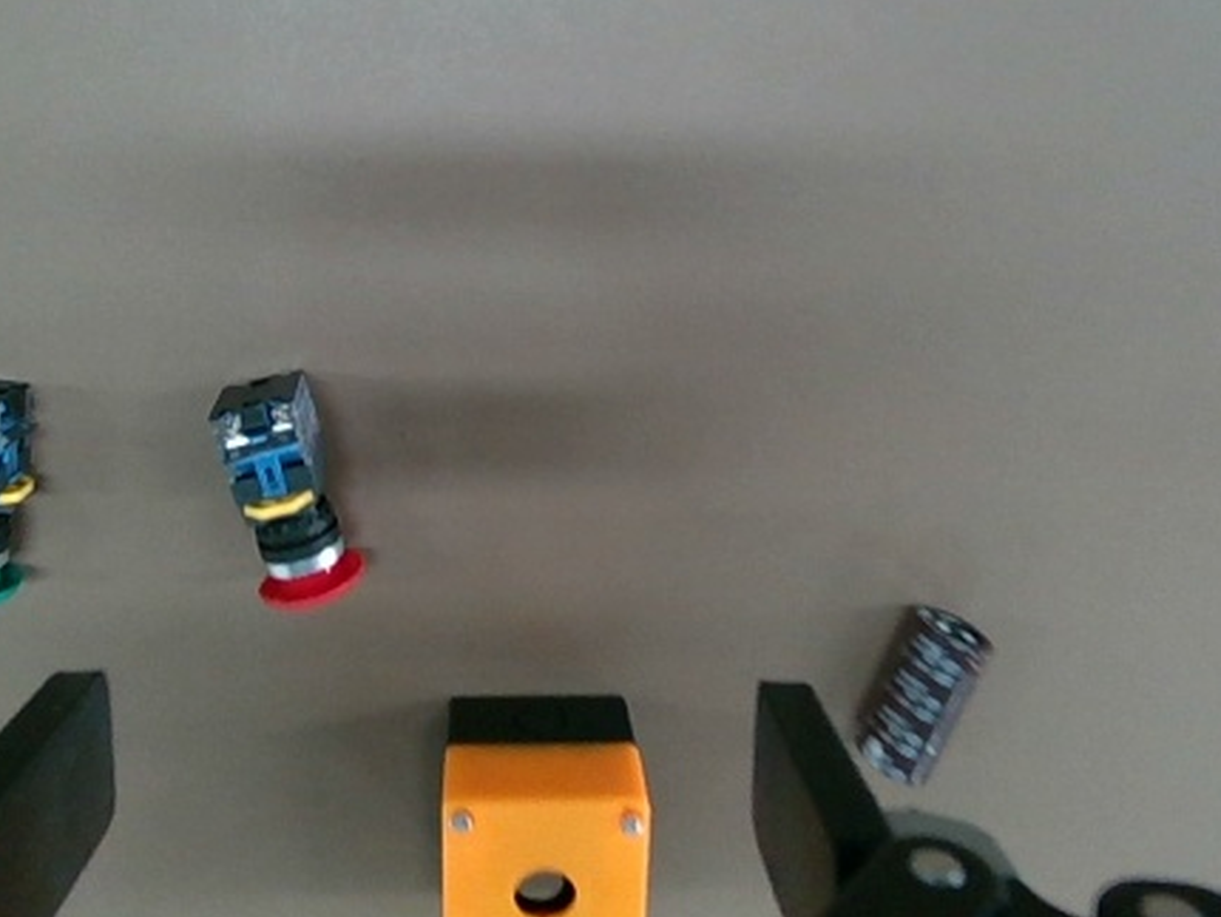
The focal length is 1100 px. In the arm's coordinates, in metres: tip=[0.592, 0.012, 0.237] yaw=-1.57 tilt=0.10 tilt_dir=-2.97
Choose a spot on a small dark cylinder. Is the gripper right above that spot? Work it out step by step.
Small dark cylinder: pixel (921, 691)
Going straight down, the gripper lands at: (467, 334)
Gap right in the image ≈ 0.169 m
Gap up in the image ≈ -0.137 m
Image right, in the arm's axes = (cos(yaw), sin(yaw)) = (cos(-1.57), sin(-1.57)) = (0.001, -1.000)
Image up, in the arm's axes = (-sin(yaw), cos(yaw)) = (1.000, 0.001)
Move = gap right × image right + gap up × image up = 0.169 × (0.001, -1.000) + (-0.137) × (1.000, 0.001) = (-0.137, -0.169) m
Goal = tip + move = (0.592, 0.012) + (-0.137, -0.169) = (0.455, -0.157) m
Length of the move = √((-0.137)² + (-0.169)²) = 0.218 m
Lined up (within 0.02 m)? 0.218 ≥ 0.02, so no
